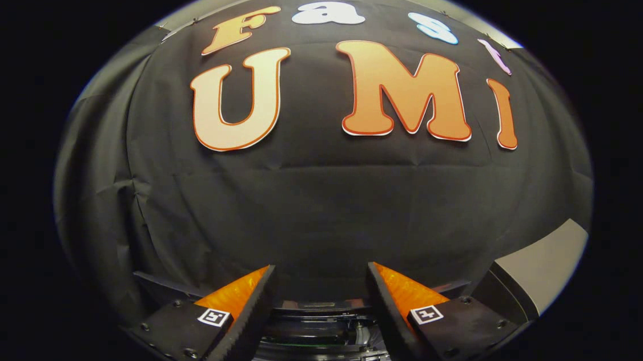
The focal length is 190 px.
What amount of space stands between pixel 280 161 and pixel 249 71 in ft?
1.022

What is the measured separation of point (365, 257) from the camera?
1.567 ft

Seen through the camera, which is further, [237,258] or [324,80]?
[237,258]

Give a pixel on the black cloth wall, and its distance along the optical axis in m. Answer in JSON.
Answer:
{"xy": [318, 212], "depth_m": 0.459}

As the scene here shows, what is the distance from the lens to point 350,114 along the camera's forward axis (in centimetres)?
41.0

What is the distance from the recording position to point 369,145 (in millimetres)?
424

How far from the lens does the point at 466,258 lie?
0.469 meters

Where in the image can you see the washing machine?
[318, 352]

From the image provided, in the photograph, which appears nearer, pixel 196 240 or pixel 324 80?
pixel 324 80

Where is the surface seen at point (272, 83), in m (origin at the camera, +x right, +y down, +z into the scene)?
(-0.122, -0.285, 0.403)

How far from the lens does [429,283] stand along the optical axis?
0.489m

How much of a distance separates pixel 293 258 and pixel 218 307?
1.504 feet

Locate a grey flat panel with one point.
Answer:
[547,264]

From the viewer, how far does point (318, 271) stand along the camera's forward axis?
0.494m

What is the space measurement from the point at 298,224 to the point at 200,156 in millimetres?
356

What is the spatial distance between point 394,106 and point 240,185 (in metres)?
0.450

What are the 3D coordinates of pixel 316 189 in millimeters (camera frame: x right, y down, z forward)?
(-13, 25, 448)

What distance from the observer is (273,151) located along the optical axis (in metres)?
0.436

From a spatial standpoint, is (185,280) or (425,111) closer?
(425,111)

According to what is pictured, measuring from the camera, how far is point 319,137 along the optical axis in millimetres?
426
